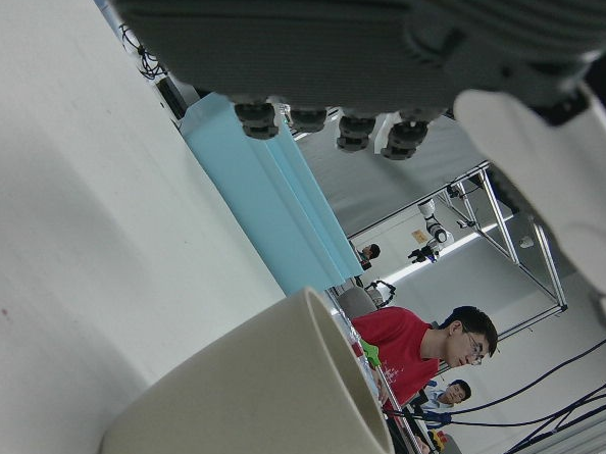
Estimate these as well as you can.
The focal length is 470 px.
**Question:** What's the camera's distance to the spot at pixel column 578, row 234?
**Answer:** ~0.077 metres

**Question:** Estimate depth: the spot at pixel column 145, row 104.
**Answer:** ~0.507 metres

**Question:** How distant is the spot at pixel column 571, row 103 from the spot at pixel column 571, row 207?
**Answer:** ~0.017 metres

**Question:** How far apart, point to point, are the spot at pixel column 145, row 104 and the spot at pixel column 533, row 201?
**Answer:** ~0.493 metres

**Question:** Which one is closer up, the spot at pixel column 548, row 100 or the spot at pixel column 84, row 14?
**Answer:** The spot at pixel column 548, row 100

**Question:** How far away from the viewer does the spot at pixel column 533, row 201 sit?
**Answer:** ~0.079 metres

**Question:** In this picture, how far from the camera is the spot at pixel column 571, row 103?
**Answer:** ~0.069 metres

